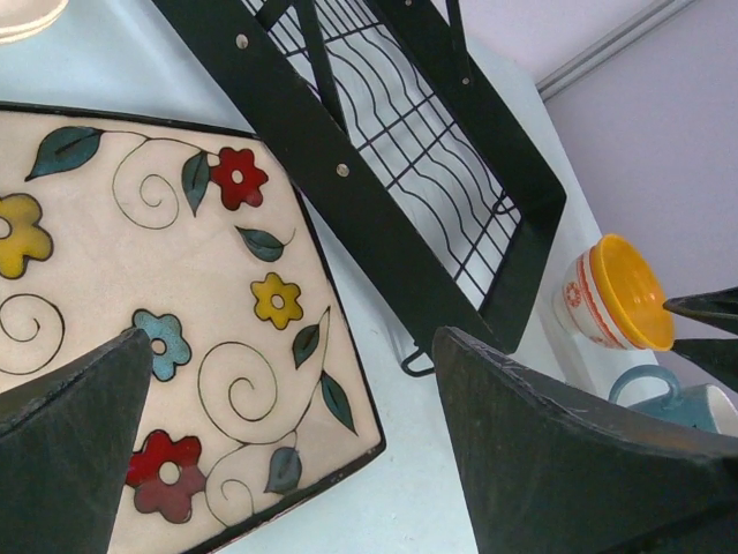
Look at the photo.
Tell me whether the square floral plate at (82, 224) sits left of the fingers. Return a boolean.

True

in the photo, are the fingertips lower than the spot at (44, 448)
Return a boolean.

False

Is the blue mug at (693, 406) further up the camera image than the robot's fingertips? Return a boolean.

False

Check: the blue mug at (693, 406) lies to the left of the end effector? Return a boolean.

False

